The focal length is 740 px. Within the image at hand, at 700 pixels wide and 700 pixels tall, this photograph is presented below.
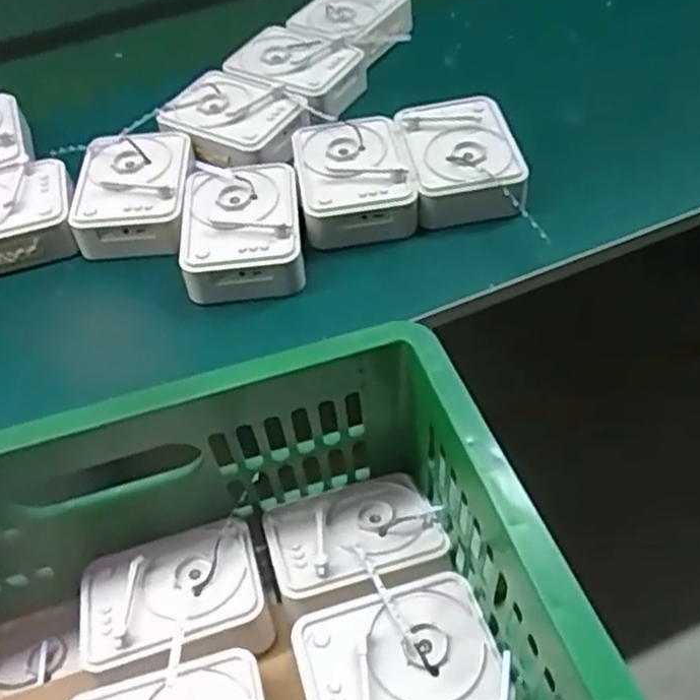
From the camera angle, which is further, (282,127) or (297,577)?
(282,127)

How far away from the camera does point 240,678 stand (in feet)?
1.569

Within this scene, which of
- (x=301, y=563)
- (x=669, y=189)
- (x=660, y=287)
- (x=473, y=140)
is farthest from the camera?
(x=660, y=287)

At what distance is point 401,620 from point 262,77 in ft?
1.742

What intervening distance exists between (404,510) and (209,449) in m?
0.158

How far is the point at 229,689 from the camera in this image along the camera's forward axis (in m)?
0.473

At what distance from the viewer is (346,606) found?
19.54 inches

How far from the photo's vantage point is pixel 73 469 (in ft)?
1.642

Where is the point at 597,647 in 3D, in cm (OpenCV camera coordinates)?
(11.8, 14.2, 35.2)

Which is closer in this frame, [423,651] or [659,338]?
[423,651]

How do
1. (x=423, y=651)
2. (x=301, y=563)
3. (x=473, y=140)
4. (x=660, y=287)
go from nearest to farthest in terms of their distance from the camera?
(x=423, y=651)
(x=301, y=563)
(x=473, y=140)
(x=660, y=287)

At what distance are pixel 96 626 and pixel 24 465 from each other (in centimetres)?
12.4

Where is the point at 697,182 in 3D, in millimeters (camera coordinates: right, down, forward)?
(480, -232, 1026)

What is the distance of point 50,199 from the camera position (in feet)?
2.135

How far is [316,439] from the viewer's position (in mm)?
547

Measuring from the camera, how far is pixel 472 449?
0.429 meters

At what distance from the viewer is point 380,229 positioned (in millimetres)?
635

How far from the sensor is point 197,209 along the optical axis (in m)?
0.639

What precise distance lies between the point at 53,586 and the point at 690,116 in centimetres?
88.3

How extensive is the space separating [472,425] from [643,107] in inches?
25.36

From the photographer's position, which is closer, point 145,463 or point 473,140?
point 145,463

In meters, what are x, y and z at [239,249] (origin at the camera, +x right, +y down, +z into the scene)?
(-0.089, -0.081, 0.597)

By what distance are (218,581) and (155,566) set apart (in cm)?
5.2
